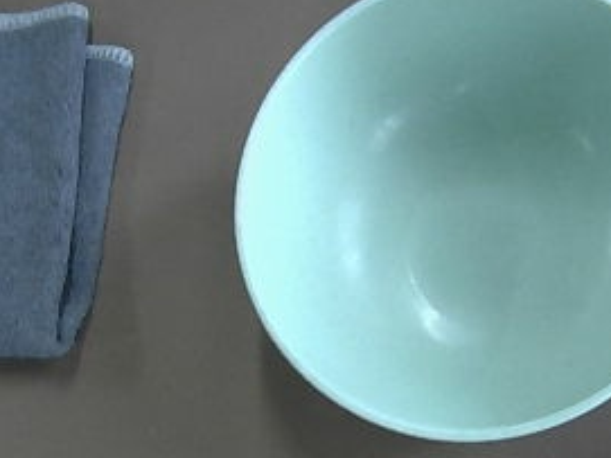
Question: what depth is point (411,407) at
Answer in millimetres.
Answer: 288

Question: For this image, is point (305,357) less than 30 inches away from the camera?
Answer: Yes.

